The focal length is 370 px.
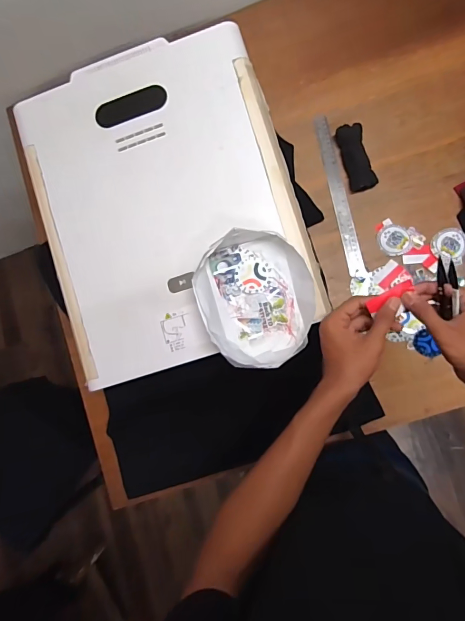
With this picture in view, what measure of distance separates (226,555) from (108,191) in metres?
0.535

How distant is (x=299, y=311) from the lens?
22.07 inches

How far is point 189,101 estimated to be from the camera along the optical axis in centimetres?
59.8

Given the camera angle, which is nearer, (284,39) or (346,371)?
(346,371)

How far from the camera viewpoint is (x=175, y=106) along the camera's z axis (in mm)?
602

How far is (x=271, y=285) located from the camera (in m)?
0.562

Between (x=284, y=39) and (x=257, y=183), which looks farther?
(x=284, y=39)

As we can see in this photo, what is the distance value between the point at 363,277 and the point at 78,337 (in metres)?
0.524

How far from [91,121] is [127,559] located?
155.6 centimetres

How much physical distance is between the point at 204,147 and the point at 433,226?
0.454m

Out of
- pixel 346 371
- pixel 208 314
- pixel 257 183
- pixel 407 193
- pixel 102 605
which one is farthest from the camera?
pixel 102 605

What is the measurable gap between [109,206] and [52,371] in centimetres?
129.1

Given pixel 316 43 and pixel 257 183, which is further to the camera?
pixel 316 43

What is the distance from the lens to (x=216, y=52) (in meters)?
0.595

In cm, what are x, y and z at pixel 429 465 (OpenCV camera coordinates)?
(73.3, 57.5, 139.1)

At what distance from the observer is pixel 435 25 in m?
0.744

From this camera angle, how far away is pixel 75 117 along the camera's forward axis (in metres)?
0.625

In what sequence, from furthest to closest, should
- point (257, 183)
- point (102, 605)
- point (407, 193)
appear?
point (102, 605), point (407, 193), point (257, 183)

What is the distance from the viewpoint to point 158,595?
4.786ft

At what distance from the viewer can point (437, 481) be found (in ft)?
4.517

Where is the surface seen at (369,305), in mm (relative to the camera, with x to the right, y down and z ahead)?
(174, -6, 474)

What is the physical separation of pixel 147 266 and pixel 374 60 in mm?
626

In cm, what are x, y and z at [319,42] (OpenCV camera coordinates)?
(18.2, -55.7, 77.6)
